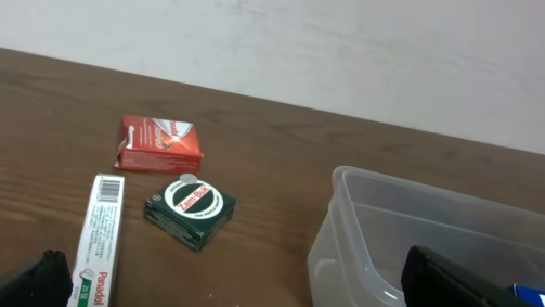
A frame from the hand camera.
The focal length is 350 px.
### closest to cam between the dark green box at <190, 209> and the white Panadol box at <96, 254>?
white Panadol box

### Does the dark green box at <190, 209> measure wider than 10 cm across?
No.

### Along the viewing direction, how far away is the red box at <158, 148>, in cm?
37.8

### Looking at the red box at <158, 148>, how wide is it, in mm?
88

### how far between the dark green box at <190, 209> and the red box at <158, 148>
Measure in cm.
9.0

